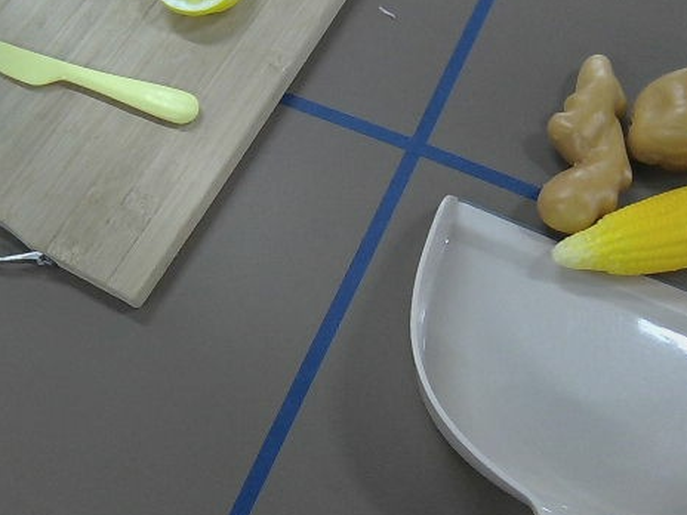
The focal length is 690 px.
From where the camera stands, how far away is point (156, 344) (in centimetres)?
40.0

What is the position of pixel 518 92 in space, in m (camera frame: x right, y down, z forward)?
(0.117, -0.110, 0.475)

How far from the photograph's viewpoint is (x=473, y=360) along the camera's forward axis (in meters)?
0.400

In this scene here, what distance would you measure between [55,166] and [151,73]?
0.088m

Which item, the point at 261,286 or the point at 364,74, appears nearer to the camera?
the point at 261,286

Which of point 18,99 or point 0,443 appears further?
point 18,99

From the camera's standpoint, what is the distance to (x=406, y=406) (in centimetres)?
39.1

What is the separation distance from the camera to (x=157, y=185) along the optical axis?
422mm

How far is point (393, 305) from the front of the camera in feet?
1.358

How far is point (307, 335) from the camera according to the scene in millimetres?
405

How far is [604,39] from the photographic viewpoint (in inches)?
19.45

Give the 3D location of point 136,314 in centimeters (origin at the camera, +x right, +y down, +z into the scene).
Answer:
(-12.4, 3.4, 40.7)

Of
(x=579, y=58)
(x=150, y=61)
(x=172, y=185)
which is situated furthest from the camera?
(x=579, y=58)

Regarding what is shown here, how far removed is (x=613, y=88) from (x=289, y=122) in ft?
0.679

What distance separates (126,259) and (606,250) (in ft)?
0.908

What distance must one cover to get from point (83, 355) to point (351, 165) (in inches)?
8.05

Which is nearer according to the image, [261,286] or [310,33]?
[261,286]

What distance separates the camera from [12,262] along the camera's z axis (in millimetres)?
416

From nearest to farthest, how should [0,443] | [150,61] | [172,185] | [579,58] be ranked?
[0,443]
[172,185]
[150,61]
[579,58]

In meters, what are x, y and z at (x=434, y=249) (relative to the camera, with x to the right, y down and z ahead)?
(0.054, -0.005, 0.412)

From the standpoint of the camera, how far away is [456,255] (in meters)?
0.424

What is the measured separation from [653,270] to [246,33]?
296 mm

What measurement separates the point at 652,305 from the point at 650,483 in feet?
0.334
